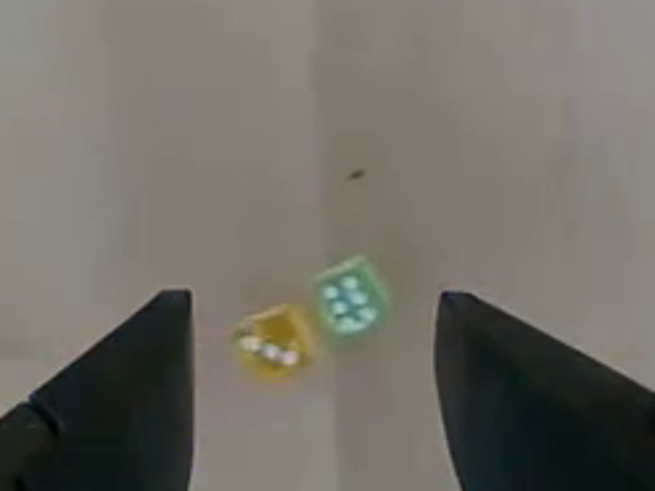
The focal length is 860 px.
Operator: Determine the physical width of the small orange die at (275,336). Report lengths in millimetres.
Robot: around 19 mm
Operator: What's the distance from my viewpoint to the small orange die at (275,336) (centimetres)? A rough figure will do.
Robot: around 21 cm
